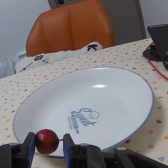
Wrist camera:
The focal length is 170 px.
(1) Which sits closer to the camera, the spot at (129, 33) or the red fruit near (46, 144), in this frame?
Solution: That's the red fruit near (46, 144).
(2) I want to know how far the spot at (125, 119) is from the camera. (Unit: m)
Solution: 0.236 metres.
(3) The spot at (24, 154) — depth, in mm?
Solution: 89 millimetres or so.
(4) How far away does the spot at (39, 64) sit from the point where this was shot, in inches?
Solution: About 31.4 inches.
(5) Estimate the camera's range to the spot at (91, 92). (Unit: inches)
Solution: I'd say 12.4 inches.
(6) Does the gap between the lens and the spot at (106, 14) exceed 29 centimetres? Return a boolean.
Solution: true
